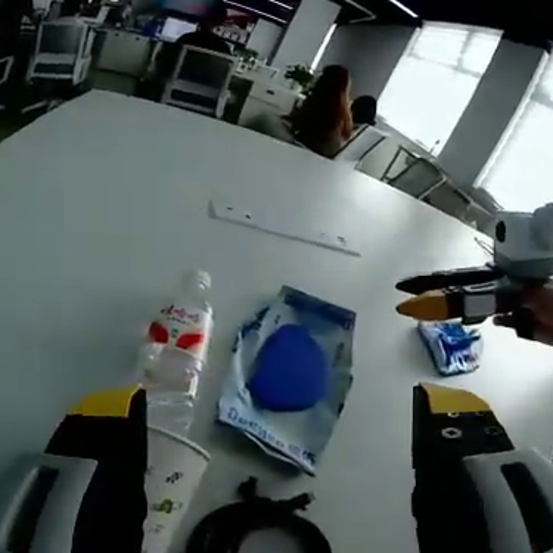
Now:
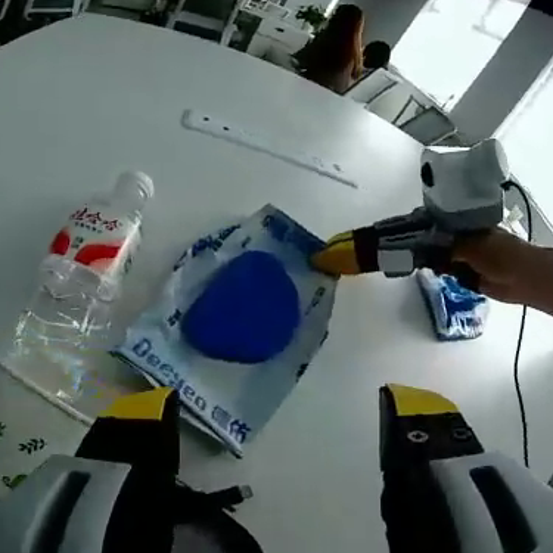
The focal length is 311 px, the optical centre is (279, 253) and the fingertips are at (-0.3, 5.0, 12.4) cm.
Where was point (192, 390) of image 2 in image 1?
[272, 435]
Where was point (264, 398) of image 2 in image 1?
[320, 432]
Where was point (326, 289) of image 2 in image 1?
[345, 345]
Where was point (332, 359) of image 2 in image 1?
[361, 397]
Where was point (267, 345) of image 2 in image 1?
[314, 394]
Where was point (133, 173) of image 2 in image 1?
[194, 272]
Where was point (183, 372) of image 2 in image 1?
[263, 424]
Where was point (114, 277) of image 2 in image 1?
[204, 356]
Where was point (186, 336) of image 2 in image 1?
[255, 399]
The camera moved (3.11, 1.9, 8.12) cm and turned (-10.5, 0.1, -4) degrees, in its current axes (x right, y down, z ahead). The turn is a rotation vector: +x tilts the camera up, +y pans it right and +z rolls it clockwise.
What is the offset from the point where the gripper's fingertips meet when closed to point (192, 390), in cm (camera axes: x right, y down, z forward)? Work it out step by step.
Same point in image 1: (272, 435)
Lens distortion: too large to triangulate
Depth by eye ≈ 17.2 cm
Right of the camera ≈ -5.3 cm
Down from the camera ≈ 8.3 cm
Offset = (right, down, depth) - fingertips = (-5.3, 8.3, 17.2) - (-0.3, 5.0, 12.4) = (-5.0, 3.3, 4.8) cm
Between the fingers? no
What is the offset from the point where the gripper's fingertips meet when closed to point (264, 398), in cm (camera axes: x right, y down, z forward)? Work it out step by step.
Same point in image 1: (320, 432)
Lens distortion: too large to triangulate
Depth by eye ≈ 19.9 cm
Right of the camera ≈ -1.0 cm
Down from the camera ≈ 10.1 cm
Offset = (right, down, depth) - fingertips = (-1.0, 10.1, 19.9) - (-0.3, 5.0, 12.4) = (-0.7, 5.1, 7.5) cm
Between the fingers? no
